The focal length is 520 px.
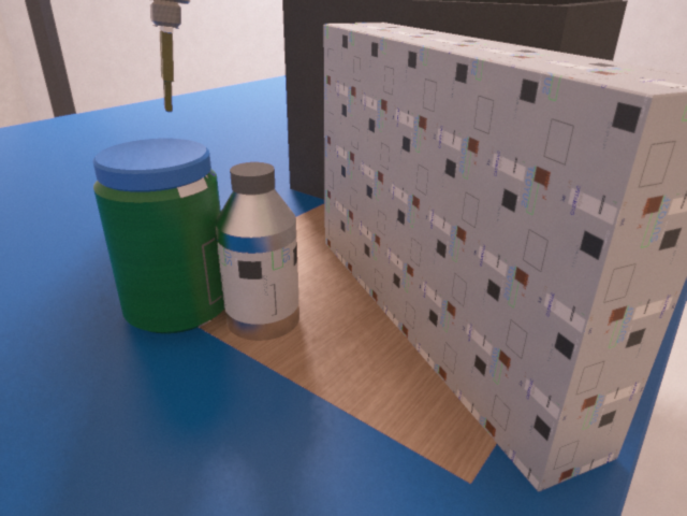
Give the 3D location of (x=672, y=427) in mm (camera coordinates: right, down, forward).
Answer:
(957, 492, 1501)

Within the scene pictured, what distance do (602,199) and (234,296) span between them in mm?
251

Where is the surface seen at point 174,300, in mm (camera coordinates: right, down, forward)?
(-121, 30, 370)

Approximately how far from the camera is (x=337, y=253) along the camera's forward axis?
1.621ft

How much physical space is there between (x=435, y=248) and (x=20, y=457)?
26.8 cm

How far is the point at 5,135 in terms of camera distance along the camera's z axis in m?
0.857

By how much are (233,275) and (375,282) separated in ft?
0.395

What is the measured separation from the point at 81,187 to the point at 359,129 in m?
0.429

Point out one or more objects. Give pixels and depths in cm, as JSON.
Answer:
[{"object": "bottle", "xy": [258, 256], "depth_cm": 34.9}, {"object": "box", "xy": [512, 225], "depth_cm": 25.3}, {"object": "jar", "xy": [161, 231], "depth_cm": 34.4}]

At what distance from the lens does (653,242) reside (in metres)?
0.213

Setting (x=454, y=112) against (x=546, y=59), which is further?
(x=454, y=112)

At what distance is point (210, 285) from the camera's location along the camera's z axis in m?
0.384

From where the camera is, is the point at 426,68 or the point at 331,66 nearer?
the point at 426,68

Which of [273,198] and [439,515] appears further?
[273,198]

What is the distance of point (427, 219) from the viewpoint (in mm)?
327

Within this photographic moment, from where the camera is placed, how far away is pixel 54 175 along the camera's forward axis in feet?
2.267

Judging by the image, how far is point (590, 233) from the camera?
21.0cm

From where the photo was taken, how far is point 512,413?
281 millimetres
